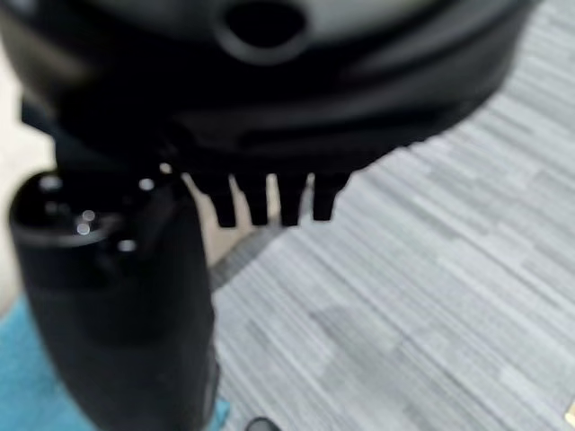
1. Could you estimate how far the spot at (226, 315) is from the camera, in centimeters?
60.1 centimeters
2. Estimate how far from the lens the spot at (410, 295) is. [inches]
23.0 inches
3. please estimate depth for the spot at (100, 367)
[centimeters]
8.6 centimeters
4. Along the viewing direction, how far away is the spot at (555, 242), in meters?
0.602 meters
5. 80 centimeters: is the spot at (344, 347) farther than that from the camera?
no
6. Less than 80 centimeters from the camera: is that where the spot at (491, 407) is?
yes
